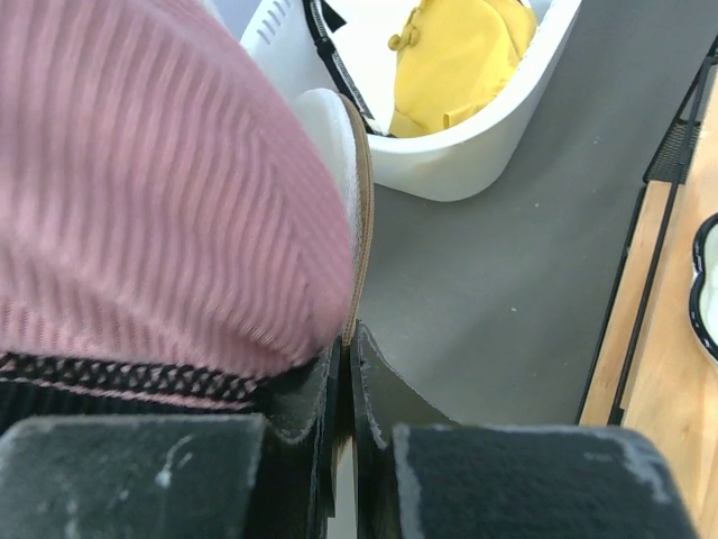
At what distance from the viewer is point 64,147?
74mm

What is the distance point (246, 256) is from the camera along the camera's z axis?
0.100 m

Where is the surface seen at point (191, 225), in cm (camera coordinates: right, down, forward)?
(-3.5, -1.0, 9.1)

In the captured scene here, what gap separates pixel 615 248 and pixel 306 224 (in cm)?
37.1

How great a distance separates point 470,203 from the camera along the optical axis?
0.451m

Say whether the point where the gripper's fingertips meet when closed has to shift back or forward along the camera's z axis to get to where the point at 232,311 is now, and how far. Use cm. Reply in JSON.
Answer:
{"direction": "back", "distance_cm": 5.0}

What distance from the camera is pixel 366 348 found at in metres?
0.118

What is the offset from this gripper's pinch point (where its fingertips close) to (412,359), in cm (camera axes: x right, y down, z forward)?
(5.5, 6.3, 27.4)

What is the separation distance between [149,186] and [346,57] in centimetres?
42.8

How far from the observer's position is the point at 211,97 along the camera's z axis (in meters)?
0.089

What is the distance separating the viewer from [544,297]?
0.399 meters

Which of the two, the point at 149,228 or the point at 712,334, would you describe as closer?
the point at 149,228

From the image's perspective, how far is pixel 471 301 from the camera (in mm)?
421

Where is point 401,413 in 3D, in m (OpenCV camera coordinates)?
(0.007, 0.025, 0.078)

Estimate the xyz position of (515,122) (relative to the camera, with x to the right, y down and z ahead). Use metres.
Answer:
(0.135, -0.130, 0.377)

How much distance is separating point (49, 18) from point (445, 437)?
0.290 feet

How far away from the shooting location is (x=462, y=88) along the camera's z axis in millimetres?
371

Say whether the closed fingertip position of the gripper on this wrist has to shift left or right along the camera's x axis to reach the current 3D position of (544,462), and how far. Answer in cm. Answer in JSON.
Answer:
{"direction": "right", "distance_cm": 1.8}

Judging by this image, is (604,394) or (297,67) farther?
(297,67)

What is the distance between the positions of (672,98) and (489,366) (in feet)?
1.016

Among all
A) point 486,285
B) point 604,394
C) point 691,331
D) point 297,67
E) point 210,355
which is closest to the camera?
point 210,355

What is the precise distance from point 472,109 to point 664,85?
23.9 centimetres

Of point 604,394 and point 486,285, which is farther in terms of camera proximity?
point 486,285

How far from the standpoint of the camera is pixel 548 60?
12.08 inches

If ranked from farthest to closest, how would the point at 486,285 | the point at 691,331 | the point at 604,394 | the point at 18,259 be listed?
1. the point at 486,285
2. the point at 604,394
3. the point at 691,331
4. the point at 18,259

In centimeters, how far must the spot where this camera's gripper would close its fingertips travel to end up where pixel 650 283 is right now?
18.0

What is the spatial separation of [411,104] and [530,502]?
425 millimetres
